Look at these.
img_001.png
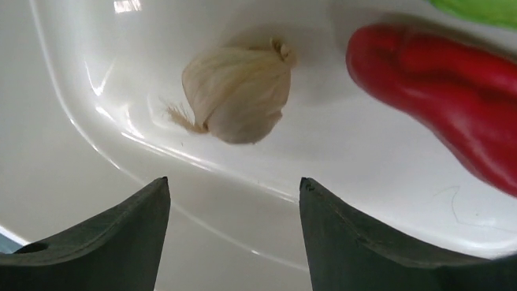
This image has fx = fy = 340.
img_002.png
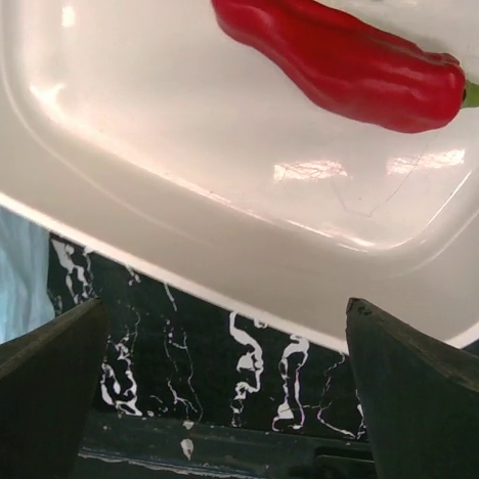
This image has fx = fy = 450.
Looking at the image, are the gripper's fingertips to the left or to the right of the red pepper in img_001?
Left

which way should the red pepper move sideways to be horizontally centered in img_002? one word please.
Left

